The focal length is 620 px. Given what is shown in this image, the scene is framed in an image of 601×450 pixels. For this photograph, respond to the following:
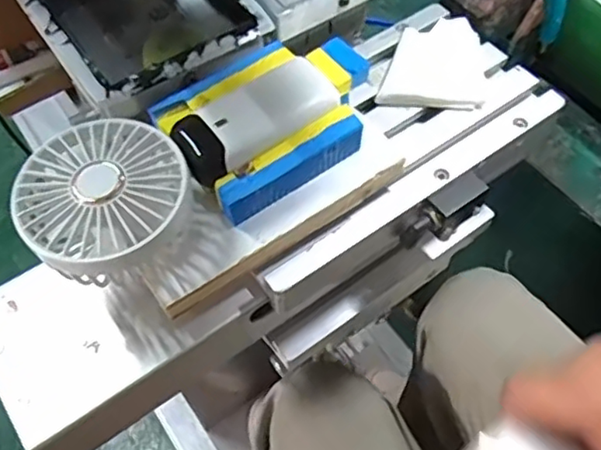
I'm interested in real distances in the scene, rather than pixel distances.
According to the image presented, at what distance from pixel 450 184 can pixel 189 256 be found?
166 millimetres

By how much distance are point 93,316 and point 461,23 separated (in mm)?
326

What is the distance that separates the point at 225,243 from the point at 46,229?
0.306 ft

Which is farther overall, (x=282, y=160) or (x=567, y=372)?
(x=567, y=372)

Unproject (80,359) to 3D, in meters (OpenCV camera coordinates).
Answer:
(-0.126, 0.077, 0.355)

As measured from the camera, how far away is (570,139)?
2.193ft

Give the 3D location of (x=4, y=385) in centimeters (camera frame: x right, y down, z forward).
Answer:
(-16.5, 9.0, 34.6)

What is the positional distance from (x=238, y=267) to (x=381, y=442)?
25.5 centimetres

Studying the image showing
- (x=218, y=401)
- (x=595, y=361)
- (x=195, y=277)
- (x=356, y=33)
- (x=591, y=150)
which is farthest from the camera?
(x=218, y=401)

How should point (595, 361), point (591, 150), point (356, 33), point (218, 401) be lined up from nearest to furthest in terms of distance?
point (595, 361)
point (356, 33)
point (591, 150)
point (218, 401)

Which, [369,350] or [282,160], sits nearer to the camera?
[282,160]

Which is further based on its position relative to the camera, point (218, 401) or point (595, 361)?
point (218, 401)

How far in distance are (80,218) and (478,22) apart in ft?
1.386

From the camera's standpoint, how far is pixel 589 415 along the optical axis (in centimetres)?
37.5

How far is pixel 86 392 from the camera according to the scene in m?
0.348

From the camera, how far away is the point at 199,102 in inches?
14.58

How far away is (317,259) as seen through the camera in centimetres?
35.8

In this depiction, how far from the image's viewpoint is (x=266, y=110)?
348 millimetres

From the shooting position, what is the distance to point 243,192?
33.7 cm

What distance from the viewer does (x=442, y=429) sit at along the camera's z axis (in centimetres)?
55.4

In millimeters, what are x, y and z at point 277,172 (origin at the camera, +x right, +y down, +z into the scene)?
(-13, -29, 346)

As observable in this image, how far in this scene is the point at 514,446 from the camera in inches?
16.04

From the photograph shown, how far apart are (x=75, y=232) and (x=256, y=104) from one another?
12.1cm
